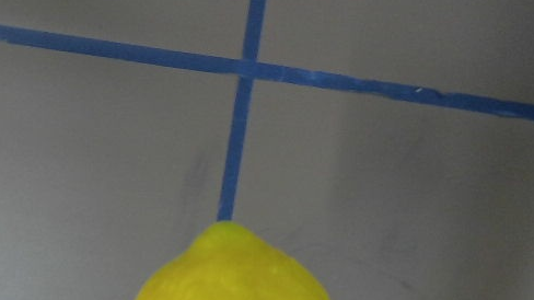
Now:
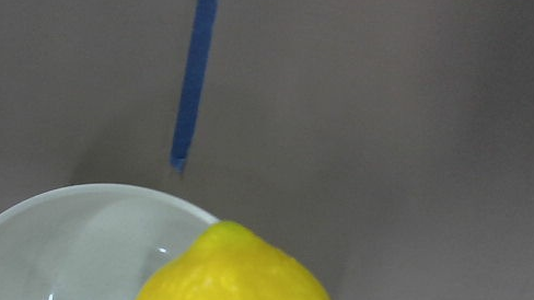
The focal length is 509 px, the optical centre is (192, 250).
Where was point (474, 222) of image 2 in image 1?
[83, 266]
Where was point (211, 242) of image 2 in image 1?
moved
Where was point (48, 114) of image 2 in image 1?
out of view
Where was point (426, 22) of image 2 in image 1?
[16, 120]
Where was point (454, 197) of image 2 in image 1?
[64, 248]
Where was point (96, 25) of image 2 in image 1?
out of view
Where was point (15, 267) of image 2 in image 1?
out of view
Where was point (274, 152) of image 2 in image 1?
out of view
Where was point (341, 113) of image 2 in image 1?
out of view
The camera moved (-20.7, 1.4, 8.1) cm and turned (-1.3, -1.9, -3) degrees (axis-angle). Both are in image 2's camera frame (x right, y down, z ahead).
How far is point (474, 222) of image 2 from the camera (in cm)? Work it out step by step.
In image 1: (83, 266)
Lens distortion: small
Corrected for the turn = (83, 266) rotated by (1.3, 1.9, 3) degrees = (100, 249)
Shift in x = 100 - 474 = -374 px
Pixels from centre = 100 - 192 = -92 px
Depth = (focal length * move right - pixels from centre * move ahead) / shift = (509 * (-20.7) - (-92) * 8.1) / (-374) = (-10536.3 - (-745.2)) / (-374) = -9791.1 / (-374) = 26.2 cm
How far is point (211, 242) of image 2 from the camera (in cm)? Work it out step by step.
In image 1: it moved, so can't triangulate
Estimated depth ~ 14.3 cm
